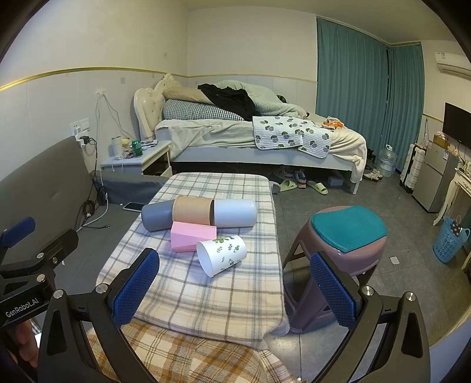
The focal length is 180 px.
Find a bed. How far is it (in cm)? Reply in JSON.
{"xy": [250, 138], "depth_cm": 143.6}
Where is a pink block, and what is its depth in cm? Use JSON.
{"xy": [191, 235], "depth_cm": 35.8}
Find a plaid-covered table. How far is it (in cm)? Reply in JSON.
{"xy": [205, 294], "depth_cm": 29.6}
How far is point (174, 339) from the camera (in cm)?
21.0
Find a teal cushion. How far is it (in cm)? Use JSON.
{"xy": [347, 232], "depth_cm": 49.0}
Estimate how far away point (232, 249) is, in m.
0.329
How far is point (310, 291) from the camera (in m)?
0.512
